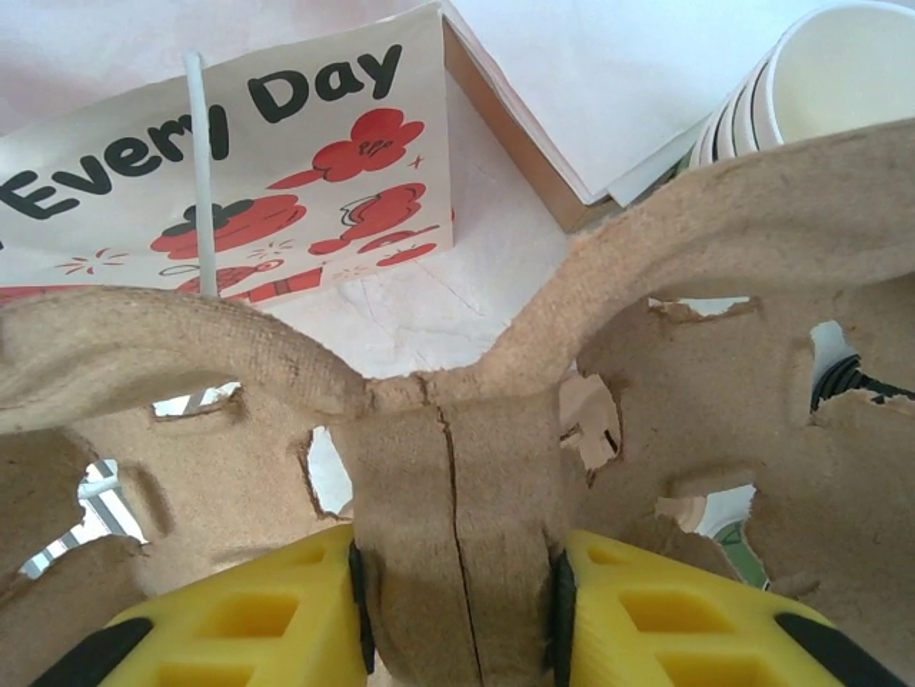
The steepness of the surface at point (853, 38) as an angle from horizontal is 33 deg.
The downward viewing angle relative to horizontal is 86 deg.
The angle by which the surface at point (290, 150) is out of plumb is 5 deg.
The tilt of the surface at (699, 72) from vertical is 89 deg.
